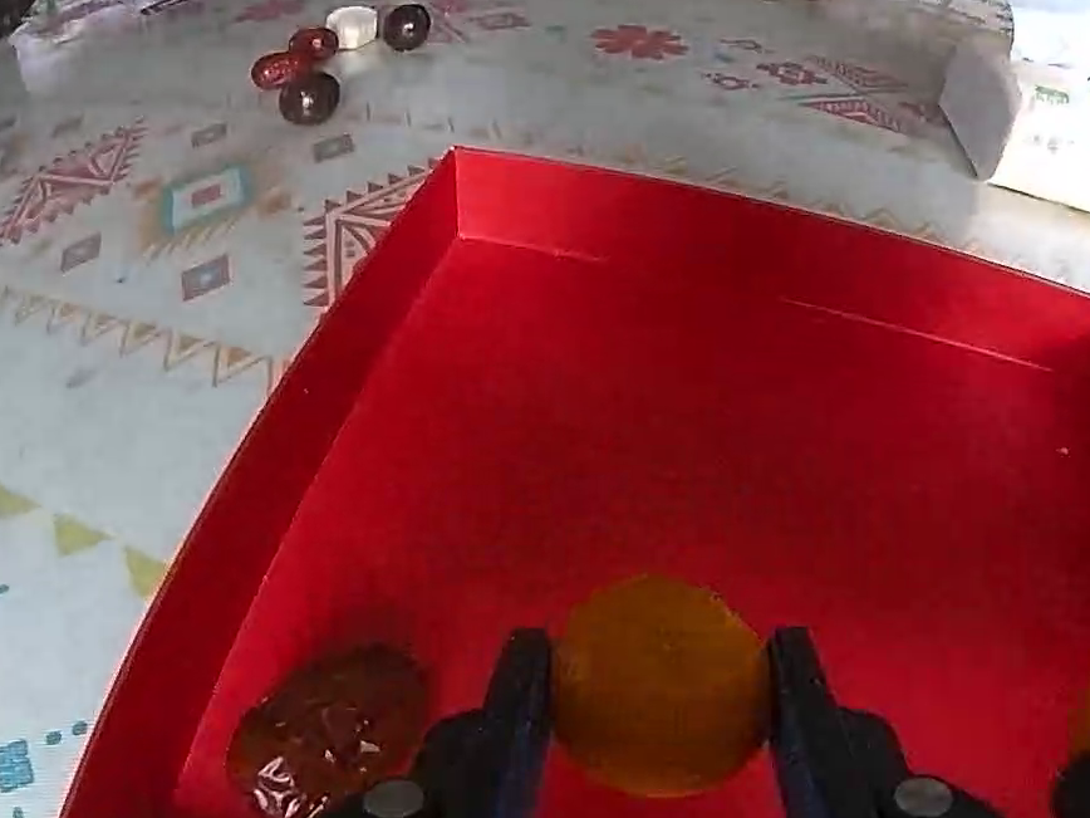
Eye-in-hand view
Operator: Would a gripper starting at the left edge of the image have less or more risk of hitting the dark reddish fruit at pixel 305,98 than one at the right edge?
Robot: More.
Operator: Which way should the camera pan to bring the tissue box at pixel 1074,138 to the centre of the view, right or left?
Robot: Right.
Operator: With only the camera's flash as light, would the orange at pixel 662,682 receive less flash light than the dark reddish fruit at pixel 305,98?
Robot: No.
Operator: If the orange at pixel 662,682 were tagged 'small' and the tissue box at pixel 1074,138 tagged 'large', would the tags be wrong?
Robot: No.
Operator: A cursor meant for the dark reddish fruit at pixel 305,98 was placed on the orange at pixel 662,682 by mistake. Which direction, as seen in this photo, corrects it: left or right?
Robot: Left.
